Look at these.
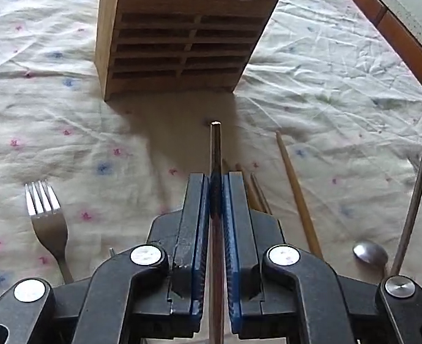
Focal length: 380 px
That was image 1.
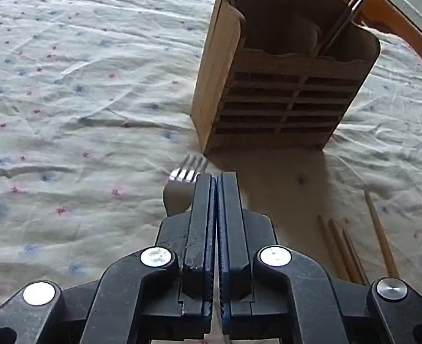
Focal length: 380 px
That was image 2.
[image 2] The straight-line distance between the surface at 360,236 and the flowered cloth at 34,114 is 33 centimeters.
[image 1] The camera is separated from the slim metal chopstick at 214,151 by 14 centimeters.
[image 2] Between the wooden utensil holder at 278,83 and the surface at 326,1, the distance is 10 centimeters.
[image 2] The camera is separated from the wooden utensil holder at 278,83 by 31 centimeters.
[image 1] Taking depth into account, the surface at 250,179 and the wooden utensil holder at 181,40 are 13 centimeters apart.
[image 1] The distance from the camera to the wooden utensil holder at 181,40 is 31 centimeters.
